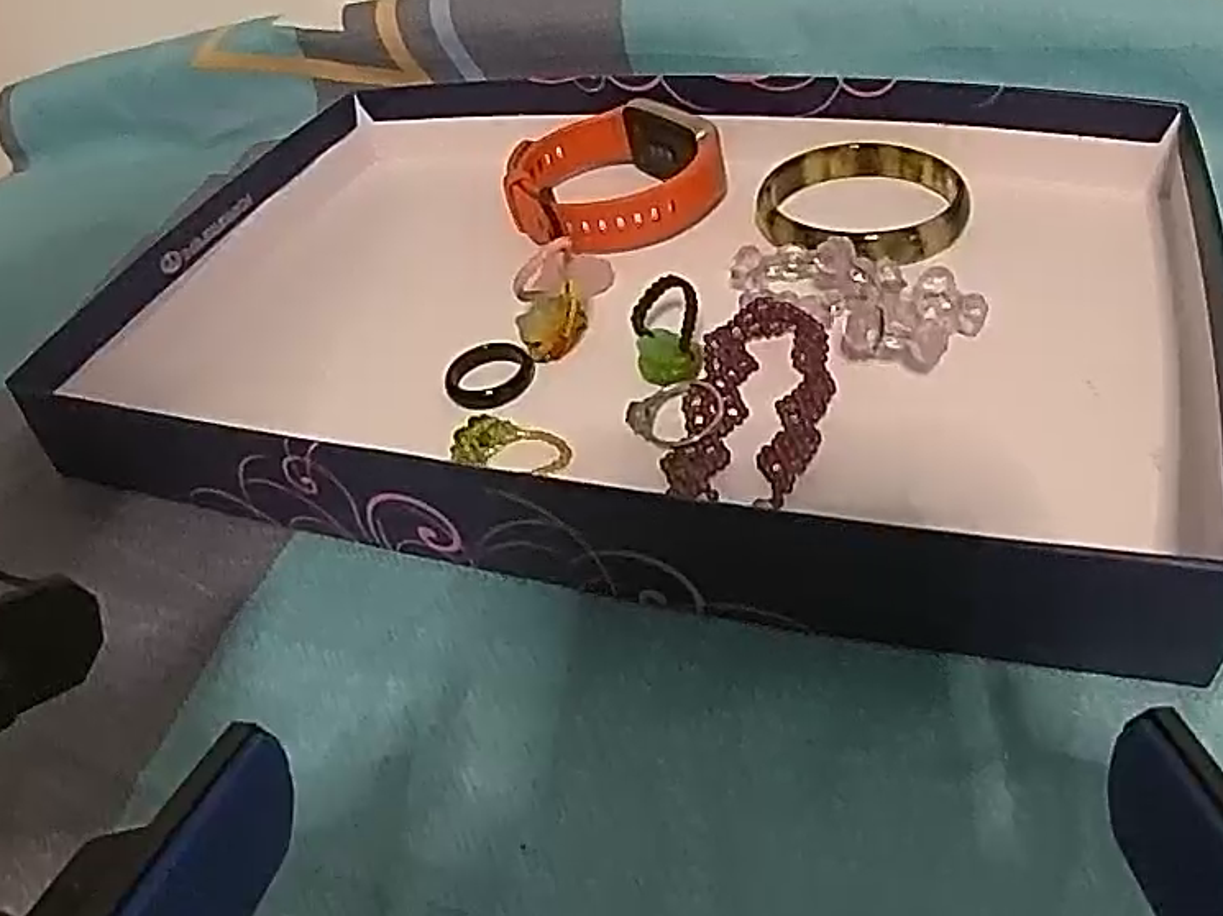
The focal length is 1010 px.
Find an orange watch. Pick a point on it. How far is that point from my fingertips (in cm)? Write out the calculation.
Where the fingertips would meet: at (704, 726), depth ≈ 12.9 cm
Orange watch: at (657, 140), depth ≈ 31.2 cm
Ahead = object depth − fingertip depth = 31.2 − 12.9 = 18.3 cm
Right of the fingertips ≈ -1.3 cm
Down from the fingertips ≈ -13.5 cm
Straight-line distance = √(ahead² + right² + down²) = √(18.3² + (-1.3)² + (-13.5)²) = 22.8 cm
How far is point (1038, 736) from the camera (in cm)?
15.8
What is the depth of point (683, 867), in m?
0.150
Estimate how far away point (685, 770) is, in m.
0.164
